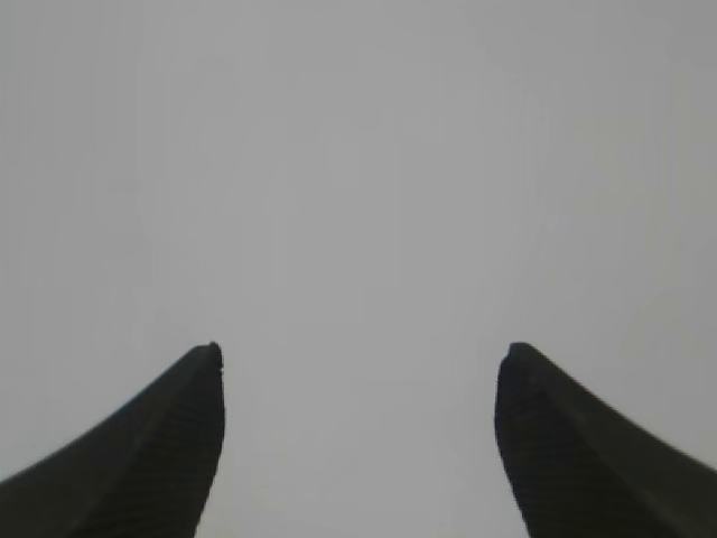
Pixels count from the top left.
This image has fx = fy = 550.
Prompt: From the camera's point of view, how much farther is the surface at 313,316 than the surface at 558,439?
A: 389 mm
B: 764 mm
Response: A

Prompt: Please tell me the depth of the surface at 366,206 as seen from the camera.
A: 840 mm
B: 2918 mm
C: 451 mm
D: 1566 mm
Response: C

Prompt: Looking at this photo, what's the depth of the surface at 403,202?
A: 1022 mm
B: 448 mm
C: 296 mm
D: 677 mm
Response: B

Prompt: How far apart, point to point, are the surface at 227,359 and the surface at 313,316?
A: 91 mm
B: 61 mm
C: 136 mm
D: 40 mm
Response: A

